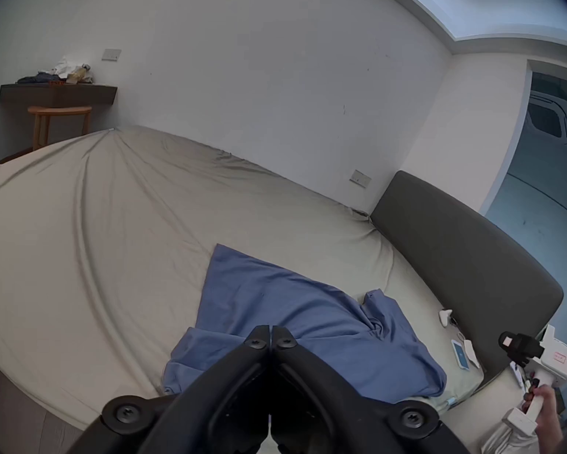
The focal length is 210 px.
how about point column 131, row 266, is it farther than 50 cm from the camera
Answer yes or no. No
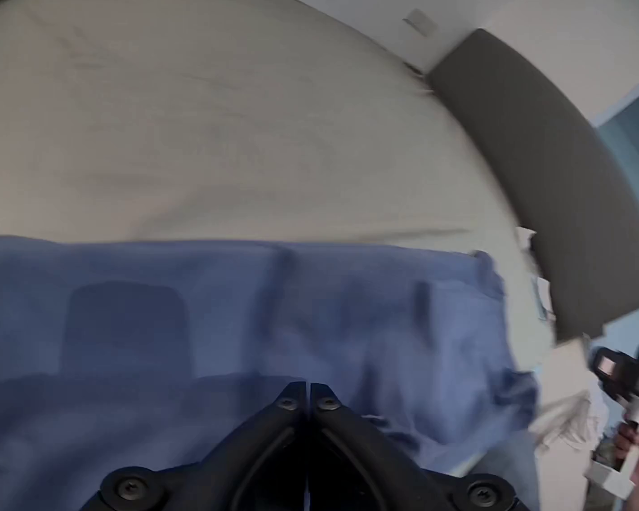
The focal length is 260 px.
how about point column 355, row 96, is it farther than 17 cm from the camera
Answer yes or no. Yes
